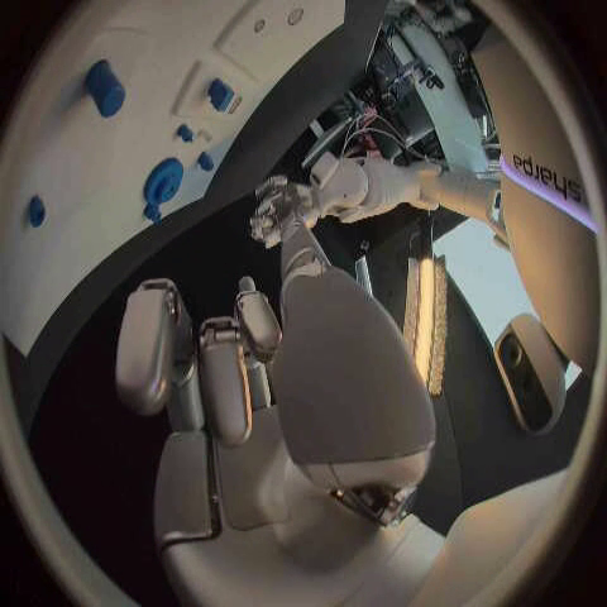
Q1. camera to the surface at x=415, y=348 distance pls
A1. 42.6 centimetres

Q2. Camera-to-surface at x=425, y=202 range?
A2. 37.4 centimetres

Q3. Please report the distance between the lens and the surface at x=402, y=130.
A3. 87.5 centimetres

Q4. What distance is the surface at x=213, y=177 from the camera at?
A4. 29.0 centimetres

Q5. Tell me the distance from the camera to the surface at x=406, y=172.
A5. 33.4 centimetres

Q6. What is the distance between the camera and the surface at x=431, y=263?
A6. 45.8 centimetres

